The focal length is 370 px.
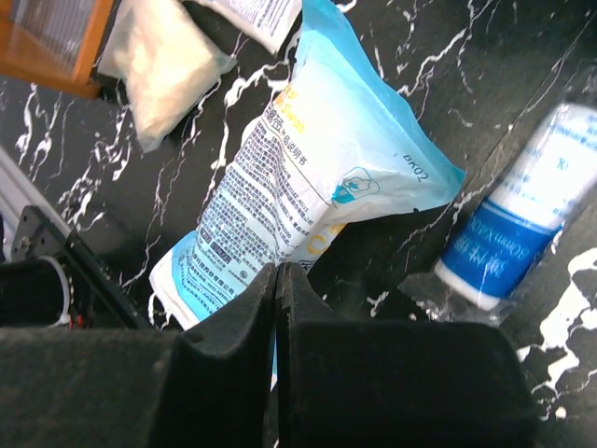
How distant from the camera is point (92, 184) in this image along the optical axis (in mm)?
321

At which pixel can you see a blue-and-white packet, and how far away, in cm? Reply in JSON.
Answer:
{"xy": [298, 178], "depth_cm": 12.6}

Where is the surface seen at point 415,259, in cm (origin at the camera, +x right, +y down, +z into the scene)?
(5.9, 1.6, 18.7)

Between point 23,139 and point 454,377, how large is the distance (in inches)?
18.66

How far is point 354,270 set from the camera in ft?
0.666

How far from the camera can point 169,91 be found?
240 millimetres

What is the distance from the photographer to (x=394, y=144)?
0.382ft

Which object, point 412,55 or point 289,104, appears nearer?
point 289,104

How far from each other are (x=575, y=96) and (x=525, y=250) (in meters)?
0.071

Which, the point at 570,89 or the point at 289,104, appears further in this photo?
the point at 570,89

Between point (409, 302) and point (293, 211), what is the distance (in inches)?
3.76

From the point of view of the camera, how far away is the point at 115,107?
303 millimetres

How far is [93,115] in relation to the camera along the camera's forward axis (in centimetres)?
31.8

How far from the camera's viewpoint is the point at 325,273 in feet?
0.696

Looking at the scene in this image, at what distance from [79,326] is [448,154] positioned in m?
0.328

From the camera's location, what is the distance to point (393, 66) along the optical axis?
0.189 meters

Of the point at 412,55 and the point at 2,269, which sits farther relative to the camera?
the point at 2,269

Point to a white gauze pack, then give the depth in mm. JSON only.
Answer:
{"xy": [169, 56], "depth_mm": 237}

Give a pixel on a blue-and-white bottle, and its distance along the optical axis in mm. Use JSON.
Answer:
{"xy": [522, 234], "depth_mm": 139}

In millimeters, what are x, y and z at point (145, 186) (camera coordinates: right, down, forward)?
(-121, -32, 287)
